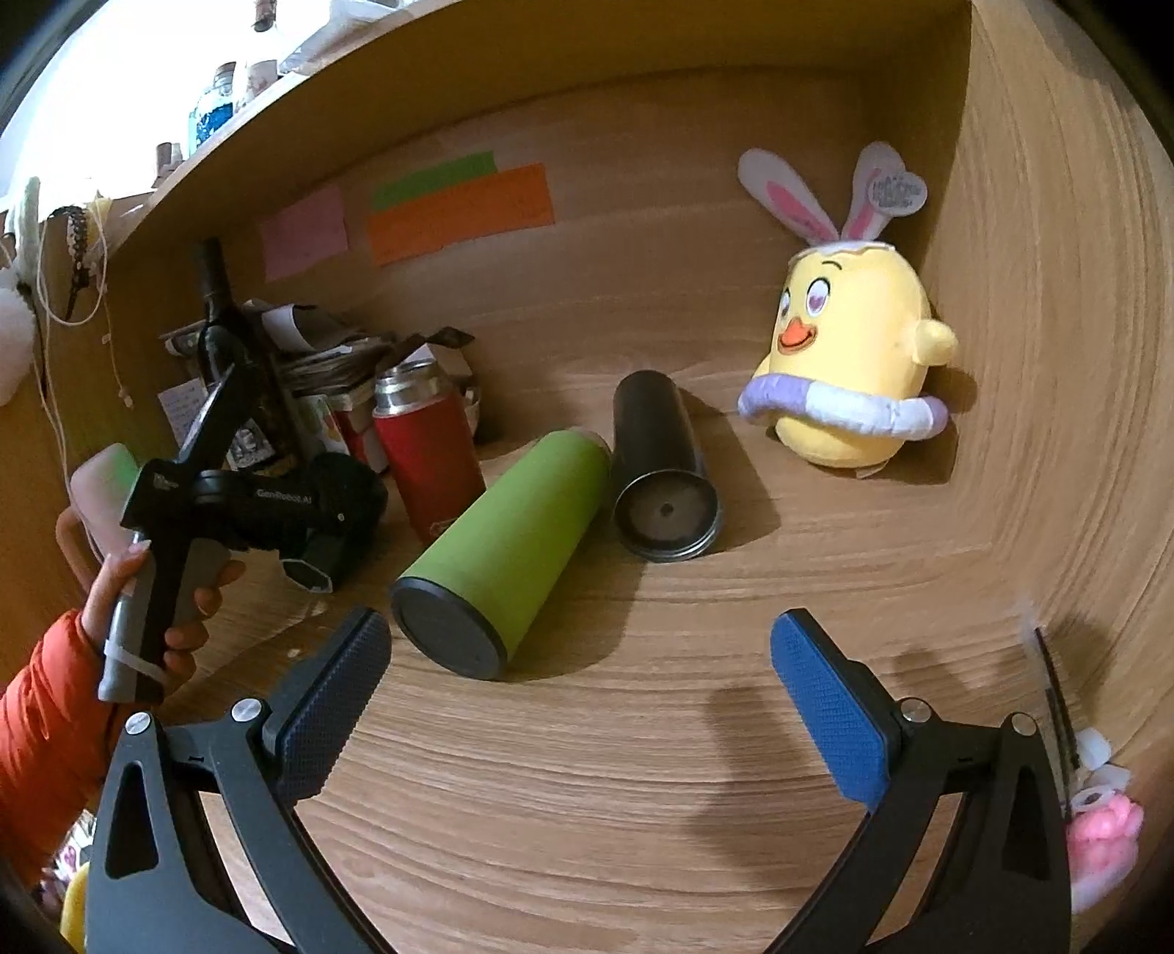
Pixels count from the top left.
Which direction, right or left, would a camera pan that heads away from the dark wine bottle @ 266,445?
right
If a cloth were dragged sideways across the view toward the right, which would be the final one it met, the dark wine bottle @ 266,445 or the green bottle @ 470,597?
the green bottle
If a lamp at the camera lit two equally pale objects, which would get more light, the green bottle @ 470,597 or the dark wine bottle @ 266,445?
the green bottle
Assuming identical actual sizes, which would cover fewer pixels: the green bottle @ 470,597 or the dark wine bottle @ 266,445?
the dark wine bottle
